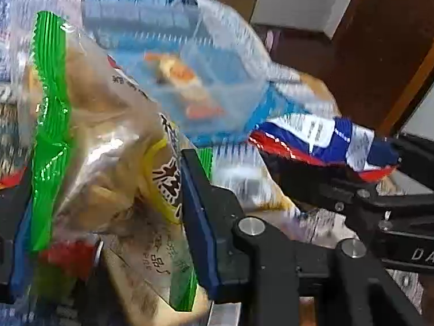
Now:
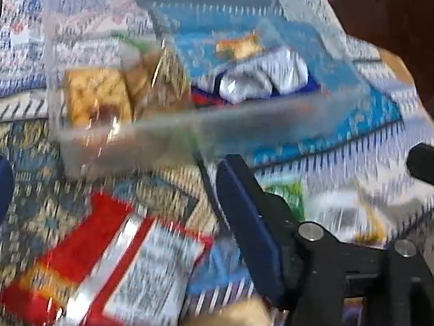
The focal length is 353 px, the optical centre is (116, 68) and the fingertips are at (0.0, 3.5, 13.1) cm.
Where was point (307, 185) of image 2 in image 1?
[216, 163]
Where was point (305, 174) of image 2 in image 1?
[216, 156]
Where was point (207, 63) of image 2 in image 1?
[138, 71]
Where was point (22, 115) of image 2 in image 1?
out of view
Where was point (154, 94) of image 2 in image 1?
[92, 86]
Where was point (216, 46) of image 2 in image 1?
[145, 59]
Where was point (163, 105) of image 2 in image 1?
[98, 94]
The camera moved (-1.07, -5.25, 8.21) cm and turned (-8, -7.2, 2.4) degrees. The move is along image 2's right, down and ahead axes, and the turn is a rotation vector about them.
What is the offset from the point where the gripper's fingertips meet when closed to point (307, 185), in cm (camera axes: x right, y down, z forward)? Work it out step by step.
Same point in image 1: (216, 163)
Lens distortion: too large to triangulate
Depth ~ 24.3 cm
Right of the camera ~ 15.4 cm
Down from the camera ~ 9.4 cm
From the fingertips = (right, down, depth) - fingertips = (15.4, 9.4, 24.3) - (0.0, 3.5, 13.1) = (15.4, 5.9, 11.2) cm
Is that point where the fingertips would close? no
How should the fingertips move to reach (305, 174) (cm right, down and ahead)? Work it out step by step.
Same point in image 1: (216, 156)
Lens distortion: too large to triangulate
Depth ~ 26.5 cm
Right of the camera ~ 16.4 cm
Down from the camera ~ 9.1 cm
From the fingertips = (right, down, depth) - fingertips = (16.4, 9.1, 26.5) - (0.0, 3.5, 13.1) = (16.4, 5.6, 13.4) cm
Is that point where the fingertips would close? no
